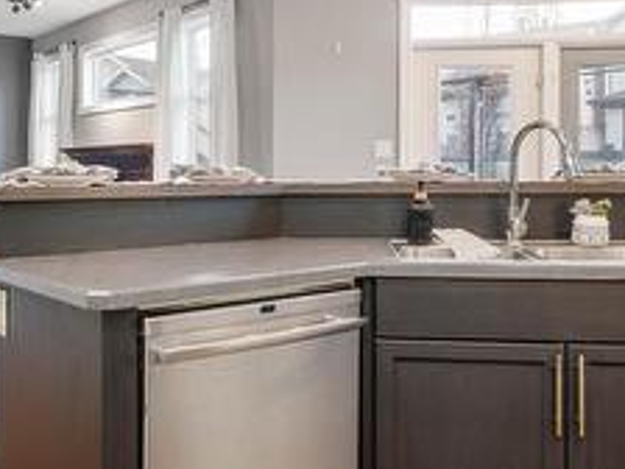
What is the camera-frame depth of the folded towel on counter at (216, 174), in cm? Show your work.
Edges: (170, 174), (261, 175)
Physical size across the line of sight: about 30.1 cm
Size in pixels = sqrt((261 - 170)^2 + (175 - 174)^2) = 91 px
Focal length: about 760 px
Depth = focal length * physical size / size in pixels = 760 * 30.1 / 91 = 251.4 cm
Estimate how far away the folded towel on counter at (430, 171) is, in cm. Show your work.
Edges: (377, 175), (472, 175)
Physical size across the line of sight: about 32.9 cm
Size in pixels = 472 - 377 = 95 px
Depth = focal length * physical size / size in pixels = 760 * 32.9 / 95 = 263.2 cm
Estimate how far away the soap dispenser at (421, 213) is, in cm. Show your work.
Edges: (419, 181), (419, 245)
Physical size across the line of sight: about 19.9 cm
Size in pixels = 245 - 181 = 64 px
Depth = focal length * physical size / size in pixels = 760 * 19.9 / 64 = 236.3 cm
